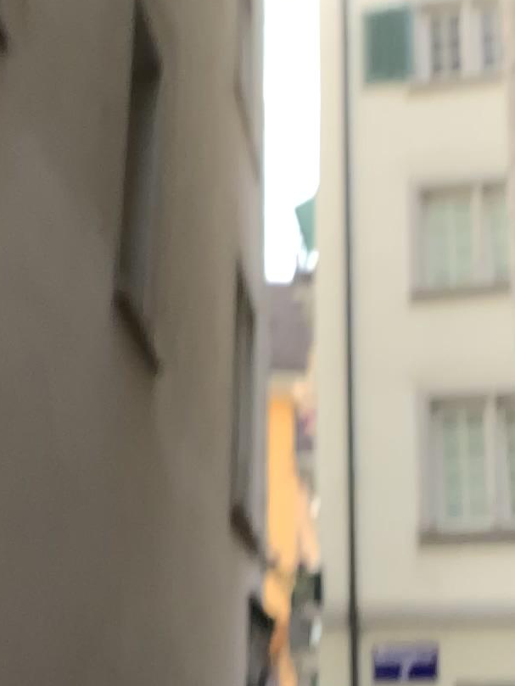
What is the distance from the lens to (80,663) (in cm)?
475

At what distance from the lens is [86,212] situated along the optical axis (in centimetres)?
489

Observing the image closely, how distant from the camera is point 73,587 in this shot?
465 centimetres

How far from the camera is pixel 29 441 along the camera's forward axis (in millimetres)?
4049

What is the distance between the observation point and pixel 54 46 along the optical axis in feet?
14.6
